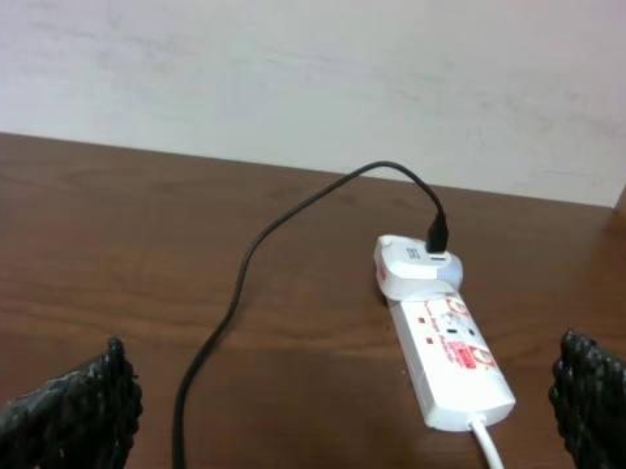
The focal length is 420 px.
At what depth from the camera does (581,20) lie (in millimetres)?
519

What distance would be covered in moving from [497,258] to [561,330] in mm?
113

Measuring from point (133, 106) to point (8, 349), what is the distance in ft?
1.21

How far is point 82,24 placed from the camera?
1.685 ft

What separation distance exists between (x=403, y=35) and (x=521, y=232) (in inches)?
11.62

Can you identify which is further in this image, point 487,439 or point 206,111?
point 206,111

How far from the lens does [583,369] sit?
0.08 m

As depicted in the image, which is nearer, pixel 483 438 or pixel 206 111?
pixel 483 438

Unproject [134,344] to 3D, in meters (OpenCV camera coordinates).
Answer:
(-0.125, 0.078, 0.305)

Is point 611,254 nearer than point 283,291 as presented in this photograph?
No

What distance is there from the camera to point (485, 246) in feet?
1.61

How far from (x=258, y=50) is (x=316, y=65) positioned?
0.07 m

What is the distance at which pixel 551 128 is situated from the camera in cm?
59.3

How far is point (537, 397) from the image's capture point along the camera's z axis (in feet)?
1.00

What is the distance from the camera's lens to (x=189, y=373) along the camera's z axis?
0.938 feet

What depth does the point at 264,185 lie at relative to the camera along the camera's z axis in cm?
55.2

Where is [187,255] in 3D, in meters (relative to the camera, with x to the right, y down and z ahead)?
(-0.117, 0.020, 0.401)

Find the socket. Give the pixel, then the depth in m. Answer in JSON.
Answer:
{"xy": [453, 358], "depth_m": 0.290}
